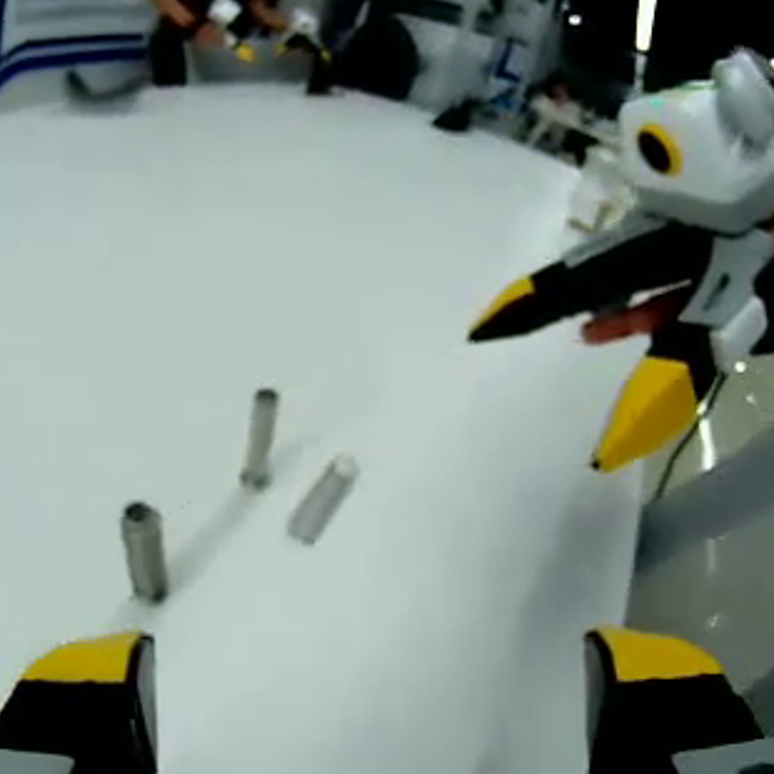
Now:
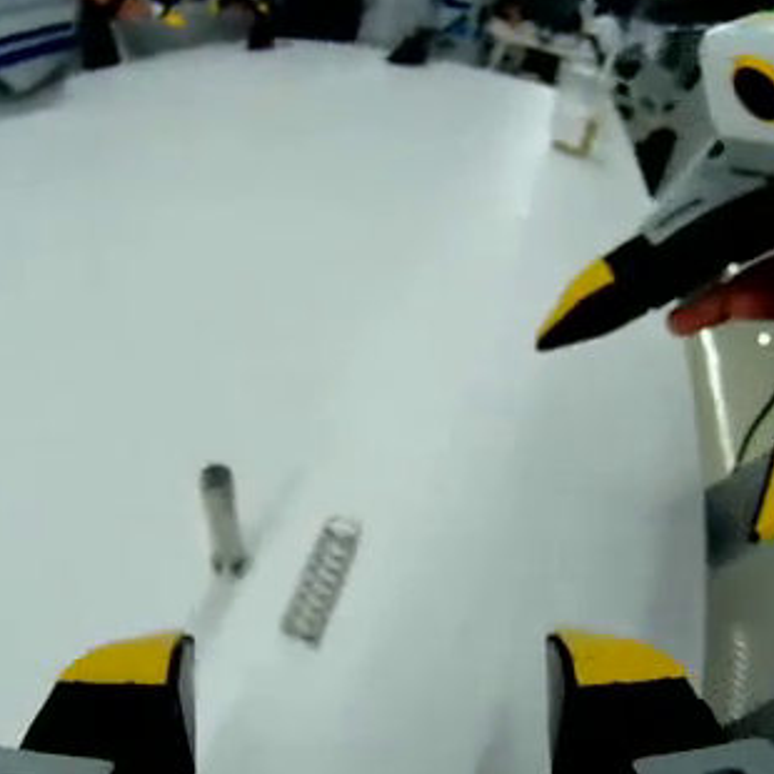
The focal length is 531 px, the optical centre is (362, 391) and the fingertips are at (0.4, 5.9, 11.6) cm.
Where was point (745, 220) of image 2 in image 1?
[648, 255]
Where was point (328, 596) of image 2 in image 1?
[325, 514]
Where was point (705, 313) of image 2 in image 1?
[613, 327]
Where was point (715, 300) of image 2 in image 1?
[621, 317]
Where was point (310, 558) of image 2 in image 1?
[315, 486]
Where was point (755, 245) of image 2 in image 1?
[658, 278]
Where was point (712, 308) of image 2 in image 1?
[618, 323]
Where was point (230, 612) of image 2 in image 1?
[246, 519]
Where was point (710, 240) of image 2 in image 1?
[618, 269]
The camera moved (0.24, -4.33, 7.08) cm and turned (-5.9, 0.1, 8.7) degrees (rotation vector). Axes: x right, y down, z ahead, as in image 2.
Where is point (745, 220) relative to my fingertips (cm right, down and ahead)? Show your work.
In image 1: (648, 255)
Lens distortion: too large to triangulate
Depth by eye ≈ 16.5 cm
Right of the camera ≈ 15.5 cm
Down from the camera ≈ -6.9 cm
Offset = (right, down, depth) - fingertips = (15.5, -6.9, 16.5) - (0.4, 5.9, 11.6) = (15.1, -12.8, 4.9) cm
Between the fingers? no
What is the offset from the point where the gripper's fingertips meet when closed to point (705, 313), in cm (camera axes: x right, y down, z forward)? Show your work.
In image 1: (613, 327)
Lens distortion: too large to triangulate
Depth by eye ≈ 20.0 cm
Right of the camera ≈ 15.3 cm
Down from the camera ≈ -3.5 cm
Offset = (right, down, depth) - fingertips = (15.3, -3.5, 20.0) - (0.4, 5.9, 11.6) = (14.9, -9.4, 8.4) cm
Between the fingers? no
